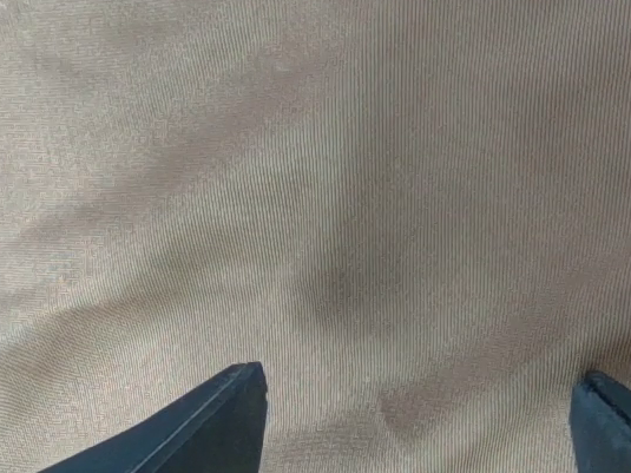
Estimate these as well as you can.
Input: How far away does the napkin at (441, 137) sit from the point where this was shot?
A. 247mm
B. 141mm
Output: B
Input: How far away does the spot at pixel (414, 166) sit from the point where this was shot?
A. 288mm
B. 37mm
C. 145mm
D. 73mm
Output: C
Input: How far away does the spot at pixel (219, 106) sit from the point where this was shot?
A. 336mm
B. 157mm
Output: B
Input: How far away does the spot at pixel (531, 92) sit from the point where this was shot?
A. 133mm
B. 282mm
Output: A
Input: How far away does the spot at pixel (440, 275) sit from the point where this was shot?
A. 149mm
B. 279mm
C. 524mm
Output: A
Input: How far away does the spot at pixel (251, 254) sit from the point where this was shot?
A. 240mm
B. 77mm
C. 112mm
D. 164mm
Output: D
